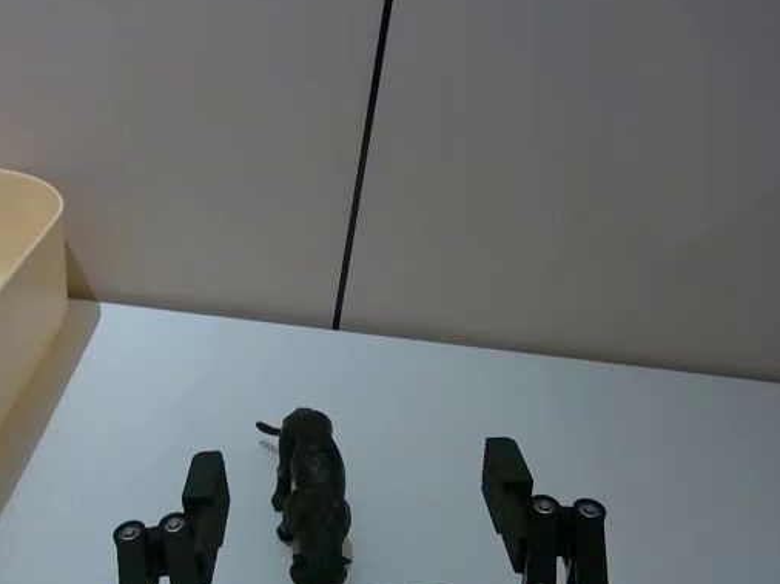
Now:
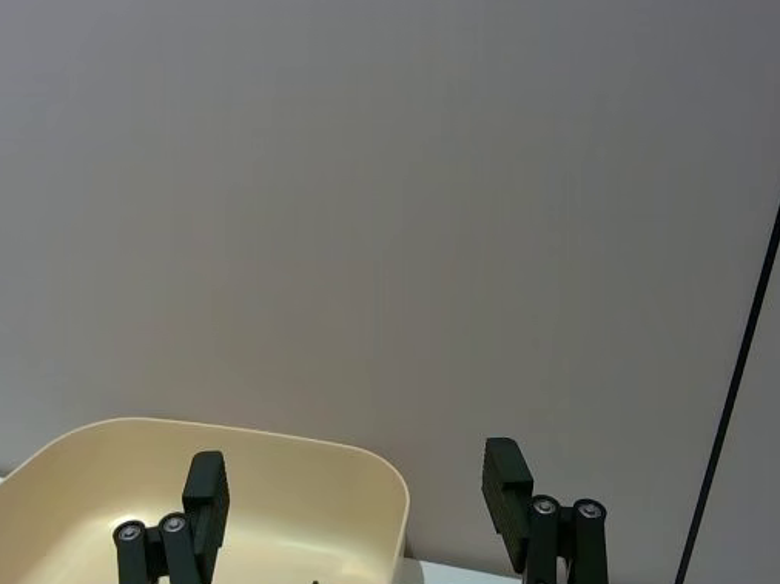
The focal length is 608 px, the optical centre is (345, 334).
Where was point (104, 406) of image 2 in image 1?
out of view
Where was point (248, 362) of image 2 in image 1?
out of view
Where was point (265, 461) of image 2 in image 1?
out of view
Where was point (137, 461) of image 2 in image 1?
out of view
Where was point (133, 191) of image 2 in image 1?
out of view
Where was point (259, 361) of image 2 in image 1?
out of view
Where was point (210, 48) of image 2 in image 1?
out of view
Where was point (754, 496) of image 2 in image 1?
[392, 220]
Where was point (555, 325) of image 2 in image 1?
[211, 30]
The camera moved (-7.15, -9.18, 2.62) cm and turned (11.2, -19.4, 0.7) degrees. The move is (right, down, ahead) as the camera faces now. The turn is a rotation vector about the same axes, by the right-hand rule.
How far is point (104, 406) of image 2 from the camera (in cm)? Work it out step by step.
Match in image 1: out of view, so can't triangulate
Depth by eye: about 43.9 cm
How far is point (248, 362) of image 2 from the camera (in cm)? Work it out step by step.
Match in image 1: out of view, so can't triangulate
Depth by eye: about 38.9 cm
